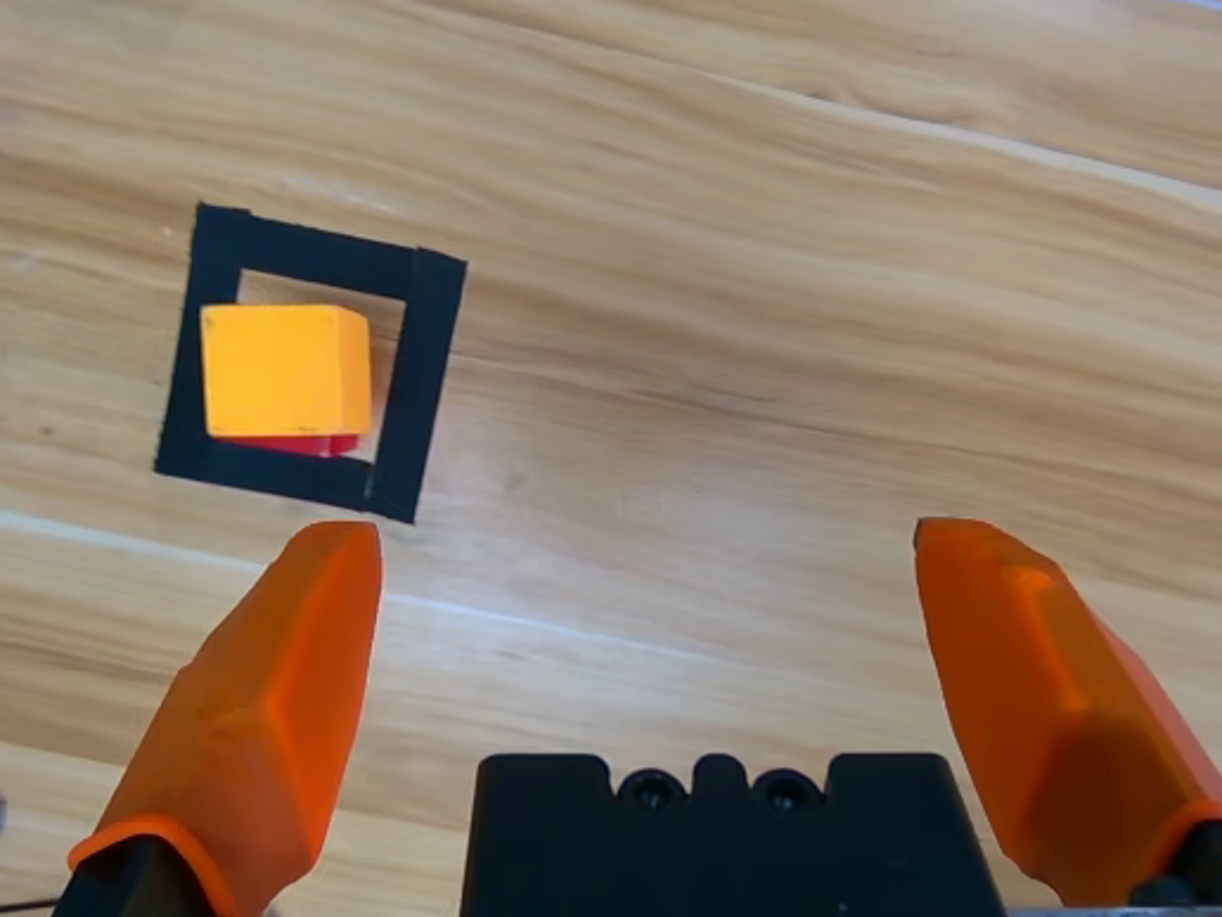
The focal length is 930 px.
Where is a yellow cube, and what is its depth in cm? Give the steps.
Pixel: (285, 363)
Opposite edges: (286, 306), (286, 434)
Size in pixels = 434 − 306 = 128 px
Actual size ≈ 3.8 cm
Depth = focal length × actual size / size in pixels = 930 × 3.8 / 128 = 27.6 cm
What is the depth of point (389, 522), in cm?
36.0
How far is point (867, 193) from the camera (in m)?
0.352
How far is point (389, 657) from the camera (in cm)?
36.6
